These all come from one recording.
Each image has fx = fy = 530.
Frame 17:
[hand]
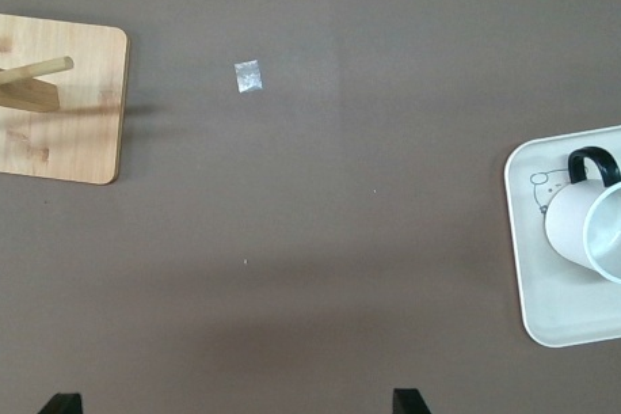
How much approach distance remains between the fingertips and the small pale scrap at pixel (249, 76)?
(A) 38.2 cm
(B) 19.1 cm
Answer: (A)
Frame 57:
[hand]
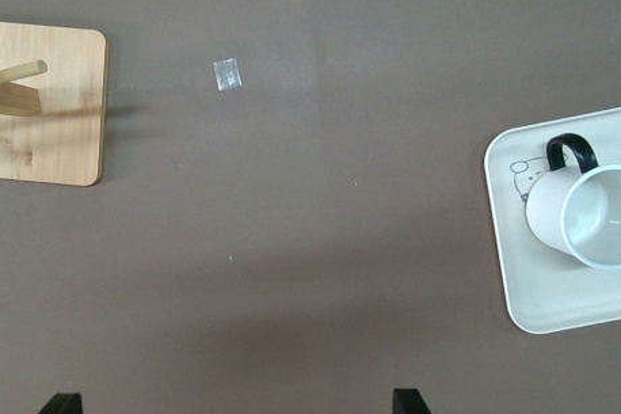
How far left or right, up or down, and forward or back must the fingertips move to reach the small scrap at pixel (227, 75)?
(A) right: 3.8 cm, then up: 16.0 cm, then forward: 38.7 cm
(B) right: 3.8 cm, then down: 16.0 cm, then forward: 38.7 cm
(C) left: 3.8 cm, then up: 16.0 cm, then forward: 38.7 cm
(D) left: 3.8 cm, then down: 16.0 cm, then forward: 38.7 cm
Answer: (C)
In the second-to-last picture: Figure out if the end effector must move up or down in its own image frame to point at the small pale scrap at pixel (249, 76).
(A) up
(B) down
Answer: (A)
